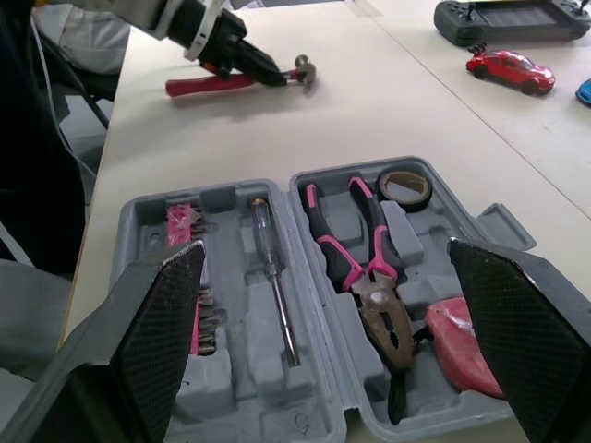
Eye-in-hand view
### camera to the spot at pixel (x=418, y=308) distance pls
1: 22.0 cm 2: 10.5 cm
1

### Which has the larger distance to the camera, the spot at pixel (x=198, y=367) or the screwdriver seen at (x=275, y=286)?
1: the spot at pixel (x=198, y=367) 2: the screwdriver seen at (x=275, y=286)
2

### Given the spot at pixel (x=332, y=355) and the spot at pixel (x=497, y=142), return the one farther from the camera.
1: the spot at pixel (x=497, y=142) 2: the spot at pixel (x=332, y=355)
1

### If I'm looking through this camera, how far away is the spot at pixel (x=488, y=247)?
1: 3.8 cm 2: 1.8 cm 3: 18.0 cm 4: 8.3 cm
4

